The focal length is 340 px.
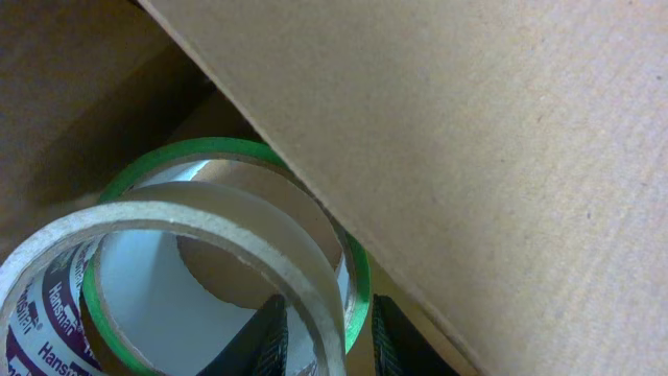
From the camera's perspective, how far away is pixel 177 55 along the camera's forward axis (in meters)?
0.140

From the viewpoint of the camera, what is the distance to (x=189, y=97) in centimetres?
14.3

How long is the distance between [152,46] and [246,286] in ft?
0.364

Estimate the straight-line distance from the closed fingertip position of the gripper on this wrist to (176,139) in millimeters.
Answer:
101

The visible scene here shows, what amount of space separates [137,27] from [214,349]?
0.135 meters

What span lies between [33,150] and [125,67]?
0.056 metres

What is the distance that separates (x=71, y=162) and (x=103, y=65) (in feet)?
0.148

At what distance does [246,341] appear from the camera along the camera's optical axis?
0.066 m

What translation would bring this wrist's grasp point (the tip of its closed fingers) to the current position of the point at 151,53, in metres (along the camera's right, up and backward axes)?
(-0.074, 0.090, -0.045)

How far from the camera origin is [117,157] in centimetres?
14.8

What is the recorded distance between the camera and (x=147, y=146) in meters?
0.146

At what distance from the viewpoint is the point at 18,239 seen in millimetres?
154

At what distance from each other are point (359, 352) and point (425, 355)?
112mm

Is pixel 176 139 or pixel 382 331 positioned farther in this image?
pixel 176 139

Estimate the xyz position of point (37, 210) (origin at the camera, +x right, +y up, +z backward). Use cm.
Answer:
(-13.3, -1.1, -15.1)

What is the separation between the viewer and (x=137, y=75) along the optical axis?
0.141 meters

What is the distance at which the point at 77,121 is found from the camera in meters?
0.144

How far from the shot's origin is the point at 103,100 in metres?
0.143

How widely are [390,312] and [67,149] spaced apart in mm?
153

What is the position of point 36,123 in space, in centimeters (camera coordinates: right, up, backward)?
(-12.7, 2.7, -14.4)

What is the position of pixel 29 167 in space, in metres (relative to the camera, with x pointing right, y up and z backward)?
(-0.133, 0.008, -0.148)

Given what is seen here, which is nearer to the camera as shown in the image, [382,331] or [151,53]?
[382,331]
